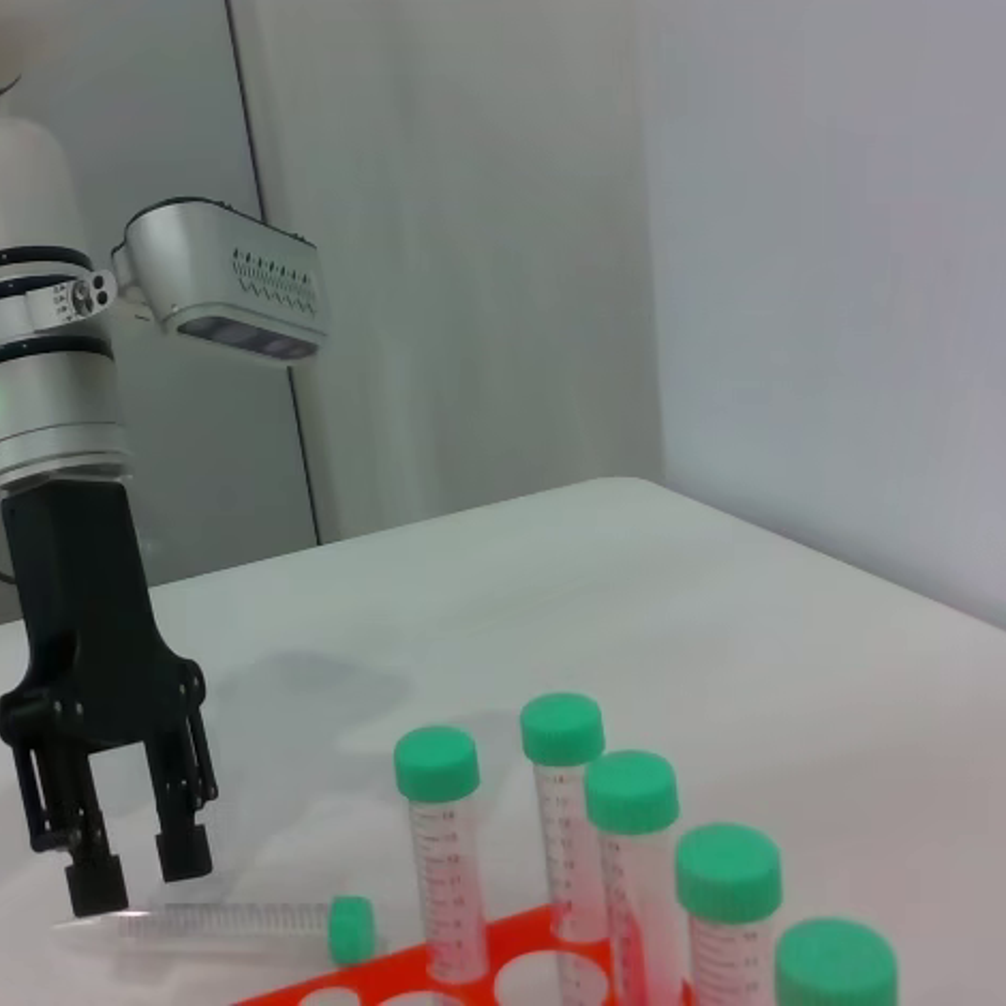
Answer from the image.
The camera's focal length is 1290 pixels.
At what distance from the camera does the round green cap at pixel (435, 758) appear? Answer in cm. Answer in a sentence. The camera is separated from the round green cap at pixel (435, 758) by 31.5cm.
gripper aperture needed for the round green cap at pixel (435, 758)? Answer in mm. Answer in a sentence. From the image, the width of the round green cap at pixel (435, 758) is estimated at 20mm.
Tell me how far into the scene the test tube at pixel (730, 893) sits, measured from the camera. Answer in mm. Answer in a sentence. The z-distance from the camera to the test tube at pixel (730, 893) is 254mm.
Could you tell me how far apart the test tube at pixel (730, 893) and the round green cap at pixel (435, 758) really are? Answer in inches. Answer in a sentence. Taking depth into account, the test tube at pixel (730, 893) and the round green cap at pixel (435, 758) are 3.2in apart.
